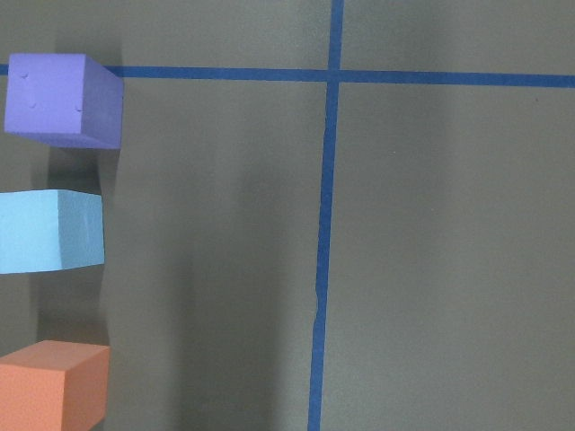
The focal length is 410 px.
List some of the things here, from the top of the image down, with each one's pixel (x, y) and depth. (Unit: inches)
1. purple cube: [53, 100]; 12.0 in
2. light blue cube: [48, 230]; 11.7 in
3. orange cube: [46, 385]; 11.6 in

